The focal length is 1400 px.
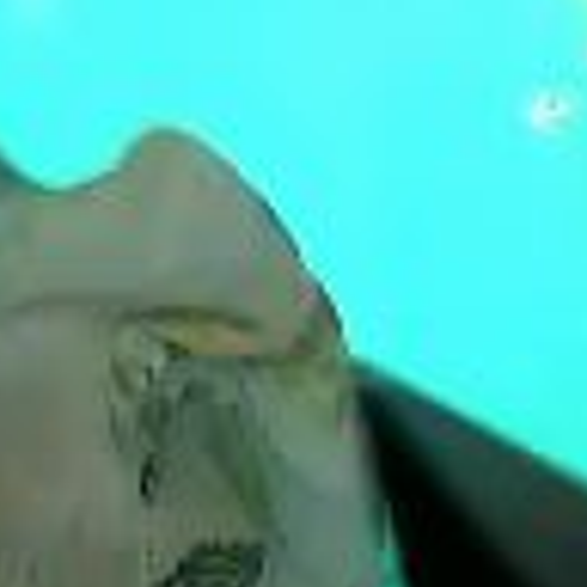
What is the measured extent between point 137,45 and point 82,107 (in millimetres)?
19

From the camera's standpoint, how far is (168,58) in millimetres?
315

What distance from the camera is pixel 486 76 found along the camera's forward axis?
31.7 cm

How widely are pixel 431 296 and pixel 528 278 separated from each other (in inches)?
0.88

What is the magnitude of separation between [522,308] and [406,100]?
5.5cm

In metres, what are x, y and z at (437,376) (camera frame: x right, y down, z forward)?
(0.033, 0.019, 0.331)

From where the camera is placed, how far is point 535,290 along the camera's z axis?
32.7 cm

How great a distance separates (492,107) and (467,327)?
0.051m

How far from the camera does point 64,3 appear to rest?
313 millimetres

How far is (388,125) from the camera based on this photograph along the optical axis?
319mm

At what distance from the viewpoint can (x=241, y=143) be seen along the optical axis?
0.319m

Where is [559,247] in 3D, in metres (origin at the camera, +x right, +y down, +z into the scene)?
(0.060, -0.011, 0.325)

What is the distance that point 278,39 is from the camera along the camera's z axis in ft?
1.034

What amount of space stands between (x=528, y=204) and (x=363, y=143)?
1.55 inches

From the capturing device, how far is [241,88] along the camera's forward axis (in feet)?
1.040

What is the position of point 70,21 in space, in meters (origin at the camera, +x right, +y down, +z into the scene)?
(-0.050, -0.062, 0.313)

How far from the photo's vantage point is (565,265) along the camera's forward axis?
1.069ft

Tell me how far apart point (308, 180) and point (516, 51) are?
0.054m
